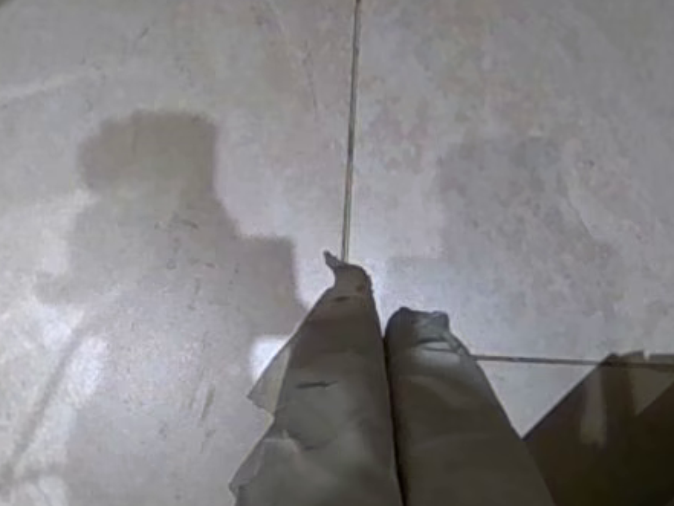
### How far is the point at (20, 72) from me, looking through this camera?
64.3 cm.

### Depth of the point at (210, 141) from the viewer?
64.7 cm.

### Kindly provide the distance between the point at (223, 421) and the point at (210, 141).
18.1 cm.

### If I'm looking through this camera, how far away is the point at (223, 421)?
63.8 cm.

